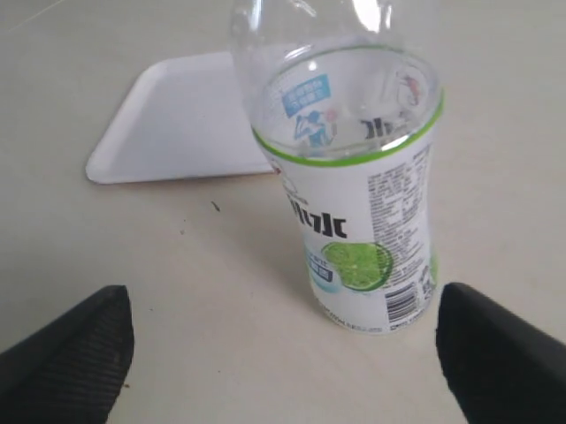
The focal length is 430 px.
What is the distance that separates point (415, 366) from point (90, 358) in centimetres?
19.2

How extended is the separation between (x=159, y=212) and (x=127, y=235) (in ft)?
0.10

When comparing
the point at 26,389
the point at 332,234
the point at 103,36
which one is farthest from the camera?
the point at 103,36

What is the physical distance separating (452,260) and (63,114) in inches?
16.69

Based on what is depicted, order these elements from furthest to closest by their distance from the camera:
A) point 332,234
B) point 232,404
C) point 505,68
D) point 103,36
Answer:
point 103,36, point 505,68, point 232,404, point 332,234

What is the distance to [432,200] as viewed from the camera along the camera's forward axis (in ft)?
0.97

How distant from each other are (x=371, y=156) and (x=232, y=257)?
184 mm

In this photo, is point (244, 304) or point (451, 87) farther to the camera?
point (451, 87)

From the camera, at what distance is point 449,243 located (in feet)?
0.90

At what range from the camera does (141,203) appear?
0.36 metres

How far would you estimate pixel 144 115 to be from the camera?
1.463 feet

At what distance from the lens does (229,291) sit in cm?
28.7

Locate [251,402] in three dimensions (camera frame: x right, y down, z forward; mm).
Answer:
(-16, 114, 239)

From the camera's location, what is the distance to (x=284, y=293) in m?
0.28

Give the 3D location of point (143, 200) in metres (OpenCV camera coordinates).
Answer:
(-0.115, 0.005, 0.363)

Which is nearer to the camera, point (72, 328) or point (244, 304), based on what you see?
point (72, 328)

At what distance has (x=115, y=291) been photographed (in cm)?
9.8

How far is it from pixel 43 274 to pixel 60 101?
0.25 meters

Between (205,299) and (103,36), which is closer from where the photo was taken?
(205,299)

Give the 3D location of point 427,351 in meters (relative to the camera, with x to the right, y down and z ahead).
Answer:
(0.078, 0.084, 0.235)

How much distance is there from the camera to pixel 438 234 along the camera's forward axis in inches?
11.01

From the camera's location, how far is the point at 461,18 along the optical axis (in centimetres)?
42.6

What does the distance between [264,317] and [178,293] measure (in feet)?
0.21
